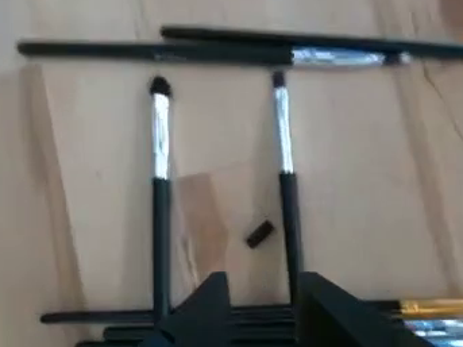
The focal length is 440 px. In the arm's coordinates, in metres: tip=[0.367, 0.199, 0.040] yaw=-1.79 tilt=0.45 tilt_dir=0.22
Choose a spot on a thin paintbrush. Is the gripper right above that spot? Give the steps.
Thin paintbrush: at (213, 35)
Spot straight below the gripper: (283, 270)
Error right in the picture ≈ -0.024 m
Error up in the picture ≈ 0.084 m
Picture right, in the arm's axes = (cos(yaw), sin(yaw)) = (cos(-1.79), sin(-1.79)) = (-0.217, -0.976)
Picture up, in the arm's axes = (-sin(yaw), cos(yaw)) = (0.976, -0.217)
Move = error right × picture right + error up × picture up = -0.024 × (-0.217, -0.976) + 0.084 × (0.976, -0.217) = (0.087, 0.005) m
Goal = tip + move = (0.367, 0.199) + (0.087, 0.005) = (0.454, 0.204) m
Distance to move = √(0.087² + 0.005²) = 0.087 m
Lined up (within 0.02 m)? 0.087 ≥ 0.02, so no
